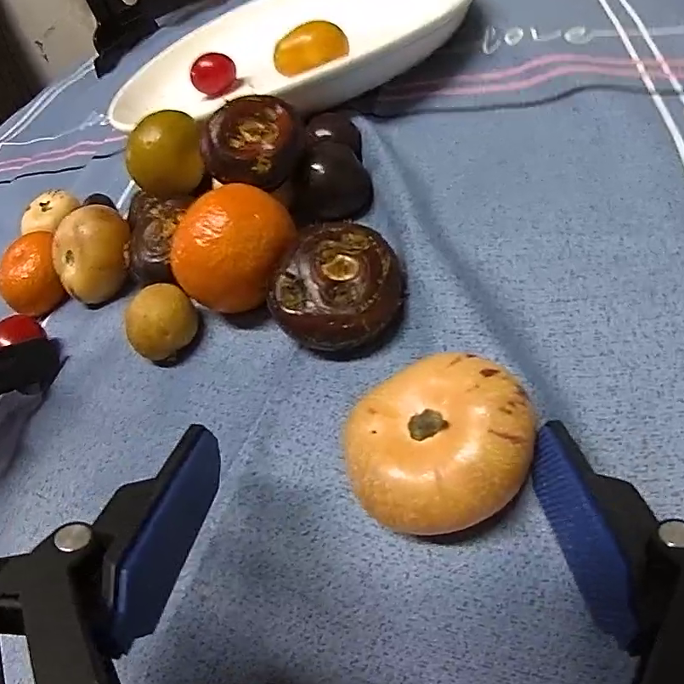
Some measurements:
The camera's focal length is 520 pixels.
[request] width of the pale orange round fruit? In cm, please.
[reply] That'd be about 4.5 cm.
